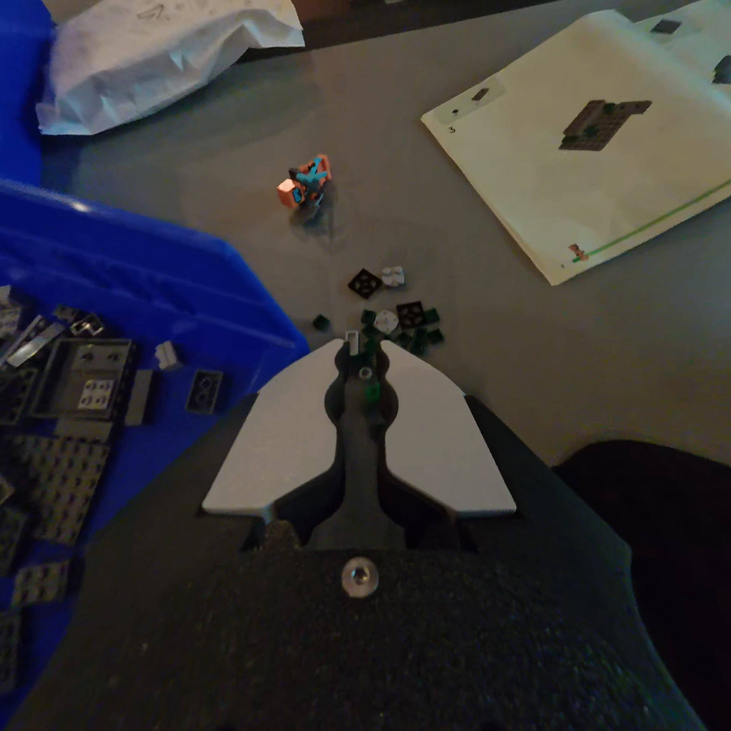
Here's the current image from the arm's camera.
| pixel column 593, row 594 camera depth | 2.0 inches. |
| 3D dist pixel column 58, row 95 to pixel column 512, row 289 | 14.0 inches. |
| far object pixel column 58, row 95 vs pixel column 682, row 302 | Pixel column 58, row 95. |
| measured distance pixel column 682, row 302 to pixel column 593, row 594 | 8.7 inches. |
